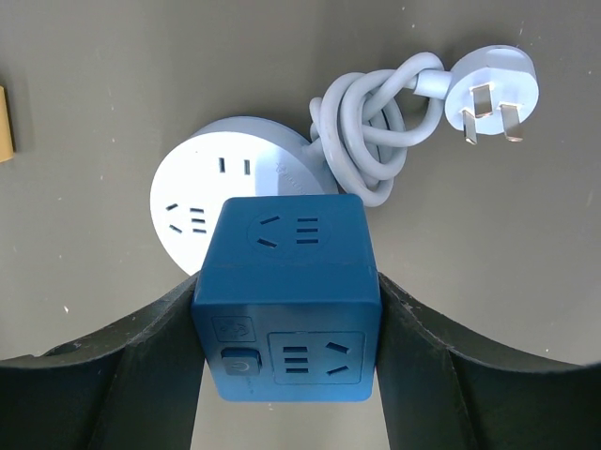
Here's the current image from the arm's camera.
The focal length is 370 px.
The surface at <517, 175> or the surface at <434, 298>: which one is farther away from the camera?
The surface at <434, 298>.
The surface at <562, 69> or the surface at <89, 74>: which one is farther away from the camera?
The surface at <89, 74>.
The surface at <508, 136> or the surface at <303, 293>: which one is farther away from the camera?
The surface at <508, 136>.
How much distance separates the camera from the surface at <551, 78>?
16.7 centimeters.
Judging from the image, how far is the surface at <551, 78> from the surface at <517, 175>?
4.7 centimeters.
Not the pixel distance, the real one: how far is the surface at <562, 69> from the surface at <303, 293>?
16.0 centimeters.
